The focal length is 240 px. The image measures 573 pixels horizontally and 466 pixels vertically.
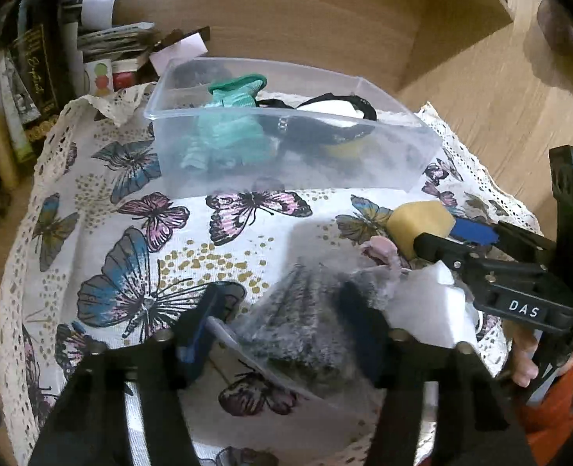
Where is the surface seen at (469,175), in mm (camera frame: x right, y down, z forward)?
(335, -102, 337)

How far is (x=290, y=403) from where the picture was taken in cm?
9.3

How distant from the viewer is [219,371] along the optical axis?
97 millimetres

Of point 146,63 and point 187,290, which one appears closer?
point 187,290

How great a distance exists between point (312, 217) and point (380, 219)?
0.214 feet

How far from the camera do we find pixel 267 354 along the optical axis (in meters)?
0.099

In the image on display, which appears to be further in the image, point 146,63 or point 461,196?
point 461,196

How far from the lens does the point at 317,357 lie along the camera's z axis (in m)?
0.098

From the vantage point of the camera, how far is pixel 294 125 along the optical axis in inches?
5.70

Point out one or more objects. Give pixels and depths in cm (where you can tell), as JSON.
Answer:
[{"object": "green cloth", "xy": [239, 92], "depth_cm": 18.3}, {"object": "clear plastic bin", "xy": [282, 109]}]

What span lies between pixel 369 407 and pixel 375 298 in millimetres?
58

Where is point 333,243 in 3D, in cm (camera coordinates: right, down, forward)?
(3.4, 0.8, 16.9)

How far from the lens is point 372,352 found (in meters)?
0.075

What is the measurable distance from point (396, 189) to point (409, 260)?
4.20 inches

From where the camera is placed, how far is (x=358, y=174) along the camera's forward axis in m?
0.206

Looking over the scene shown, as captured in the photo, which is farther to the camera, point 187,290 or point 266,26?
point 266,26

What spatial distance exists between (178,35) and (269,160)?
235 mm

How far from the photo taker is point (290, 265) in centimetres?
14.9
